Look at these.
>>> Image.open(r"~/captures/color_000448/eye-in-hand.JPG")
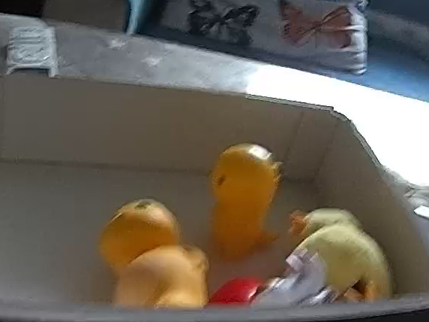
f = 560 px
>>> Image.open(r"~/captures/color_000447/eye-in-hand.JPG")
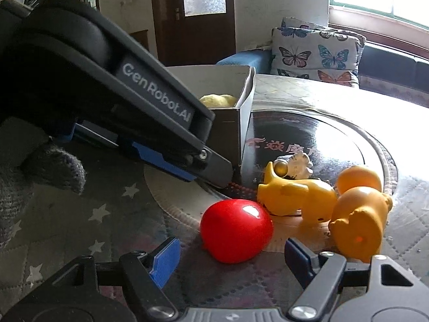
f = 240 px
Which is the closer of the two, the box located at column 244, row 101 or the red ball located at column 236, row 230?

The red ball

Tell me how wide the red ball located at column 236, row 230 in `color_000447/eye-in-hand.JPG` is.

5.6 cm

